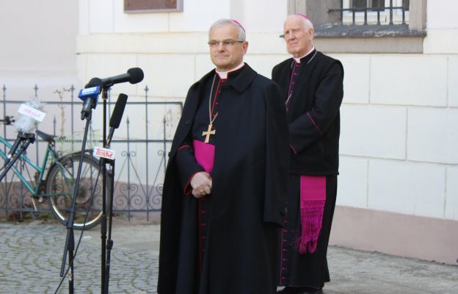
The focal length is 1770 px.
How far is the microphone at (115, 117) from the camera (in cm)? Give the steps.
Edges: (124, 93), (106, 147)
Actual size across the line of sight ≈ 32.1 cm
Apparent size = √((124 − 106)² + (147 − 93)²) = 57 px
Depth = focal length × actual size ÷ apparent size = 1770 × 32.1 ÷ 57 = 996.8 cm
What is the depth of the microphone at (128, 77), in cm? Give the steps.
Edges: (103, 85), (143, 72)
Actual size across the line of sight ≈ 24.5 cm
Apparent size = √((143 − 103)² + (85 − 72)²) = 42 px
Depth = focal length × actual size ÷ apparent size = 1770 × 24.5 ÷ 42 = 1032.5 cm
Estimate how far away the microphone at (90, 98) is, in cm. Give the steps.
Edges: (96, 77), (81, 119)
Actual size across the line of sight ≈ 25.1 cm
Apparent size = √((96 − 81)² + (119 − 77)²) = 45 px
Depth = focal length × actual size ÷ apparent size = 1770 × 25.1 ÷ 45 = 987.3 cm
